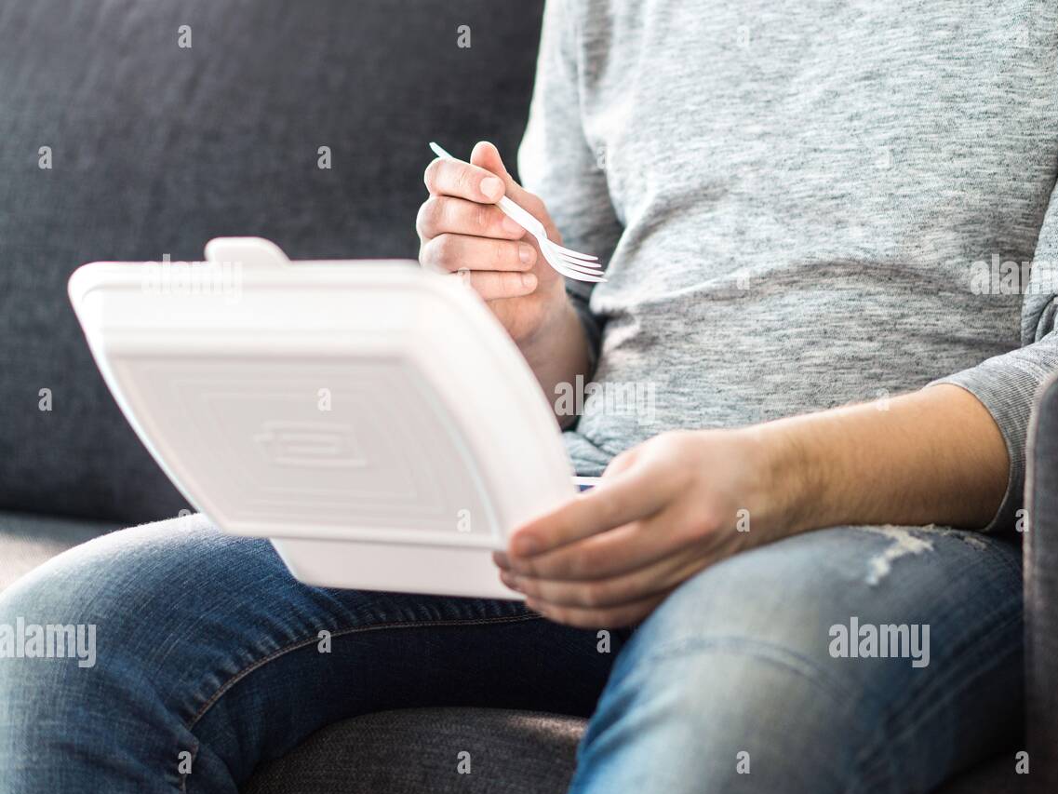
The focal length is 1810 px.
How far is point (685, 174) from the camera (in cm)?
127.7
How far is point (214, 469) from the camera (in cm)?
97.3
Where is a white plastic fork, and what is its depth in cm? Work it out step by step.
Pixel: (543, 239)
Endpoints: (428, 142), (597, 283)
Size in the image = √((597 - 428)² + (283 - 142)²) = 220 px
Actual size ≈ 14.5 cm
Depth = focal length × actual size / size in the image = 1810 × 14.5 / 220 = 119.3 cm
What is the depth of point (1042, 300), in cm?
113.3
